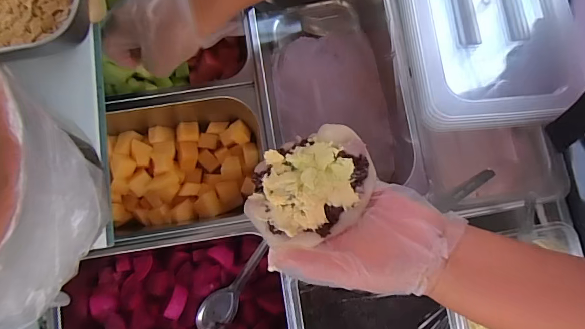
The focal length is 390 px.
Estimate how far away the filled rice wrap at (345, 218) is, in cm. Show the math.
Opposite edges: (365, 144), (268, 243)
True span ~ 12.2 cm
Span in pixels = sqrt((365 - 268)**2 + (243 - 144)**2) = 139 px
Depth = focal length * true span / span in pixels = 390 * 12.2 / 139 = 34.2 cm
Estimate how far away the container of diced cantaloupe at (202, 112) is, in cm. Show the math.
Opposite edges: (262, 83), (111, 245)
True span ~ 27.5 cm
Span in pixels = sqrt((262 - 111)**2 + (245 - 83)**2) = 221 px
Depth = focal length * true span / span in pixels = 390 * 27.5 / 221 = 48.5 cm
